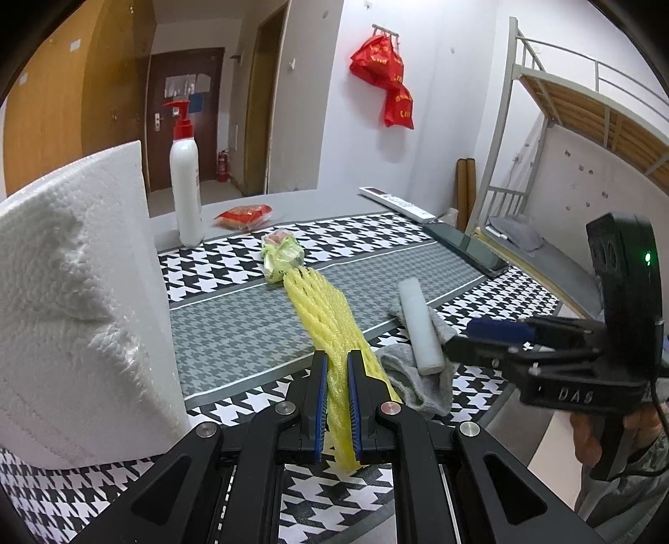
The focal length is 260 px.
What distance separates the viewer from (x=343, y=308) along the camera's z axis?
15.2cm

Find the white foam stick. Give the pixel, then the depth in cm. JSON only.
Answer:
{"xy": [419, 324], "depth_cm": 21.0}

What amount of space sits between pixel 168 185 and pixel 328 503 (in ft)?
12.93

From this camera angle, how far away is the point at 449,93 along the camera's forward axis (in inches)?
53.85

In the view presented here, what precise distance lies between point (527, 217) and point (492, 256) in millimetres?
1821

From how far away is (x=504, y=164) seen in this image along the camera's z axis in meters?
1.70

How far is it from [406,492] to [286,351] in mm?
167

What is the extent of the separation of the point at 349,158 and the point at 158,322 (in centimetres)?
144.6

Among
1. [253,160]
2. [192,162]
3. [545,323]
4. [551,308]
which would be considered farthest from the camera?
[253,160]

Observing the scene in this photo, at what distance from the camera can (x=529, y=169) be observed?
4.983 ft

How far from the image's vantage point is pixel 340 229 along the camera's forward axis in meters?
0.40

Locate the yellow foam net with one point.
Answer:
(330, 331)

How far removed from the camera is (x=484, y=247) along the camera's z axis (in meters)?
0.40

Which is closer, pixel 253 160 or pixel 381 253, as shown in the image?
pixel 381 253

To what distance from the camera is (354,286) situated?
0.28 m

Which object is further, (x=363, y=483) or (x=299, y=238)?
(x=299, y=238)

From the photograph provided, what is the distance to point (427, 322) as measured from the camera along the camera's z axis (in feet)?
0.69

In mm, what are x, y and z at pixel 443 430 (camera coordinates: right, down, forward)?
(35, 46, 70)

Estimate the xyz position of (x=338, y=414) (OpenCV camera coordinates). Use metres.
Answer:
(0.001, 0.054, 0.104)
